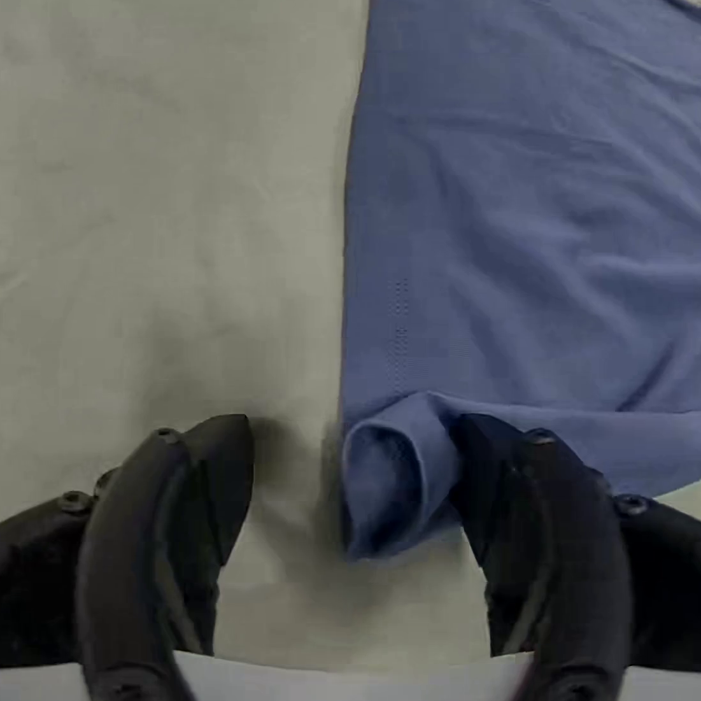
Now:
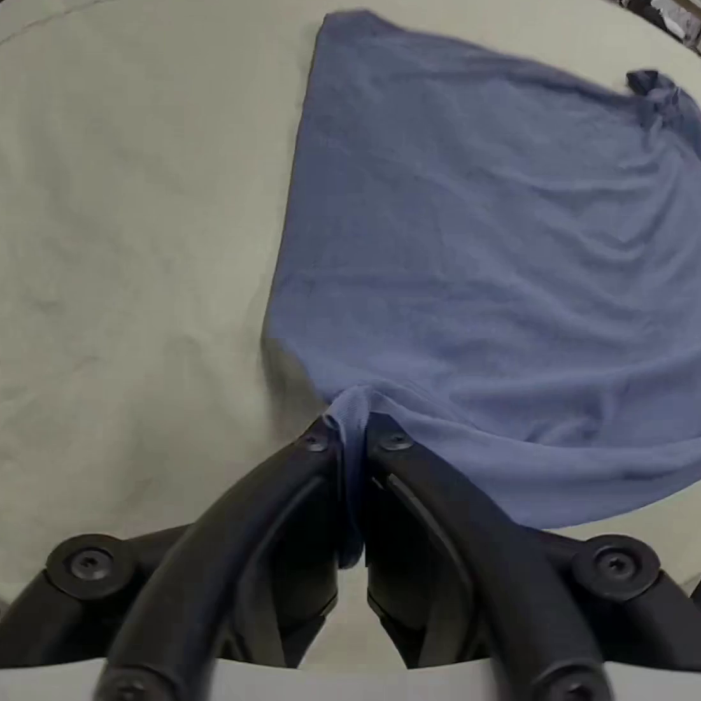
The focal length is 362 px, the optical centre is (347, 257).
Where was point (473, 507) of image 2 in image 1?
on the gripper
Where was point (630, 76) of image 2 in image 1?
out of view
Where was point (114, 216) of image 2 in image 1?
[149, 65]
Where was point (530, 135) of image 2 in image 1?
[622, 20]
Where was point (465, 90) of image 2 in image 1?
out of view
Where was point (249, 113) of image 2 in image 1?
out of view
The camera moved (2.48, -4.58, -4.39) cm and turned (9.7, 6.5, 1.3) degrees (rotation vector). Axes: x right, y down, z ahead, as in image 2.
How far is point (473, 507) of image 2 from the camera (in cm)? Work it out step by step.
In image 1: it moves with the camera, so can't triangulate
Depth by eye ≈ 6.5 cm
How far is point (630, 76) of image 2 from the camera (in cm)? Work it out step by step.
In image 1: out of view, so can't triangulate
Depth by eye ≈ 37.0 cm
